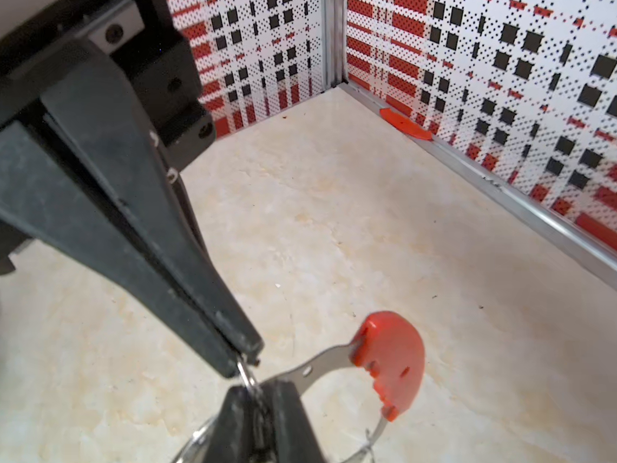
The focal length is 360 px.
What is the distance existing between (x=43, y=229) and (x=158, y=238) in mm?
26

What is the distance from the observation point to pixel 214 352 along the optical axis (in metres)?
0.090

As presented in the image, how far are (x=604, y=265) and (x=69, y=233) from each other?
0.575m

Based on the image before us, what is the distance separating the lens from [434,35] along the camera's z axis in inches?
22.68

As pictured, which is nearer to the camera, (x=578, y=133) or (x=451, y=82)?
(x=578, y=133)

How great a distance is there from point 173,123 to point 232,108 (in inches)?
24.95

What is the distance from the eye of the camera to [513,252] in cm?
49.2

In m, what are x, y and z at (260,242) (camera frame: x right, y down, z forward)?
(-0.071, 0.014, 0.517)

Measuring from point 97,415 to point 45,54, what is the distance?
0.409 m

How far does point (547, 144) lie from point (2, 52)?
59.3cm

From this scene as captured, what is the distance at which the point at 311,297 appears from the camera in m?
0.462

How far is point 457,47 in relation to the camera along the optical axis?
557 mm

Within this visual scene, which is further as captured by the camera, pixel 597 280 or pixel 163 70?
pixel 597 280

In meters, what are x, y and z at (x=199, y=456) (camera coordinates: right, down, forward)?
(-0.031, 0.058, 0.101)

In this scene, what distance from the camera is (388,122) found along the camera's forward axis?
689 millimetres

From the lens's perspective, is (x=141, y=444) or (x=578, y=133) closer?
(x=141, y=444)

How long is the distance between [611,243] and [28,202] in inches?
24.61

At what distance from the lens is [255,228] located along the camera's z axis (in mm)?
534

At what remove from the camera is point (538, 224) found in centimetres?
52.9

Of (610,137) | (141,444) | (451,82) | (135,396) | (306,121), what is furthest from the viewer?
(306,121)

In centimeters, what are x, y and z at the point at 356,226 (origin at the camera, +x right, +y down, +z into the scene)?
(6.3, -0.8, 52.7)

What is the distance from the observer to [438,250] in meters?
0.496

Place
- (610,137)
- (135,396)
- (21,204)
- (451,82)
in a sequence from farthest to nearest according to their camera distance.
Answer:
1. (451,82)
2. (610,137)
3. (135,396)
4. (21,204)
